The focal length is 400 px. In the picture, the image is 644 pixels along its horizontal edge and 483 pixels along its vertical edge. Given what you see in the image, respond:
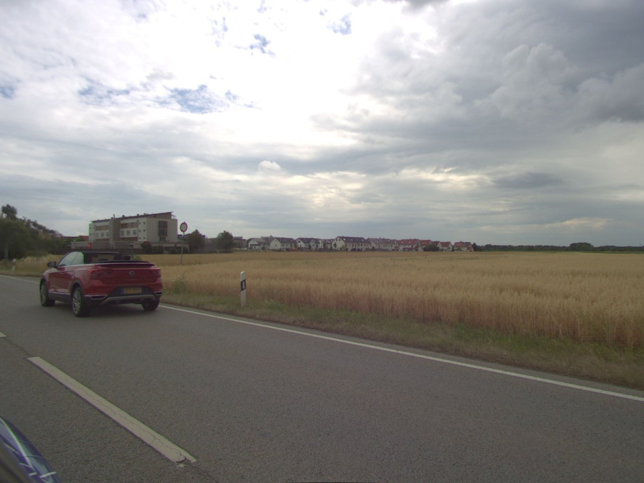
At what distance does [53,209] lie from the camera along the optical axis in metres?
36.6

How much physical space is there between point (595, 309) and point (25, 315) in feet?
38.5

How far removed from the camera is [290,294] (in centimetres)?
1118

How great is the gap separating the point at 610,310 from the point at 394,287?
4799 millimetres

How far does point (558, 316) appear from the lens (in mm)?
6616

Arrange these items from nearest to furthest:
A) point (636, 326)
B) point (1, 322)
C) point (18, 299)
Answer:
point (636, 326) → point (1, 322) → point (18, 299)

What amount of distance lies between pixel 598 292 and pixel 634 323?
2096 millimetres

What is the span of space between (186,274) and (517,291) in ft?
23.4

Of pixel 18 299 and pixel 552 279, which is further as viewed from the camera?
pixel 18 299

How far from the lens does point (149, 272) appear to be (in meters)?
8.13

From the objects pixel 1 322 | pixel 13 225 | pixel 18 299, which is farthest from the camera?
pixel 13 225

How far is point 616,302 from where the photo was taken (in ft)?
23.3

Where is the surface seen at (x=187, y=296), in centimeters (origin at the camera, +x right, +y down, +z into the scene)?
(-286, 113, 865)

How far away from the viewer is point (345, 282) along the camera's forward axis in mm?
11677

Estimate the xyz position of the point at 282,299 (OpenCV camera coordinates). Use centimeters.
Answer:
(-110, 159, 1139)

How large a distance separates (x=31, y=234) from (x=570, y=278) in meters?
40.7

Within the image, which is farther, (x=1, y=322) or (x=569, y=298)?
(x=1, y=322)

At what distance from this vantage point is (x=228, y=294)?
12.9 meters

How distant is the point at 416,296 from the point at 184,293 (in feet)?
16.2

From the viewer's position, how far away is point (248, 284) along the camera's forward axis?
1256cm

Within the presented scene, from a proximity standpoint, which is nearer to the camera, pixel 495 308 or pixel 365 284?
pixel 495 308

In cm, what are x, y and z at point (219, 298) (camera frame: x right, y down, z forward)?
(-292, 158, 1152)

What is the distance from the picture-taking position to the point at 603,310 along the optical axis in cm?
616
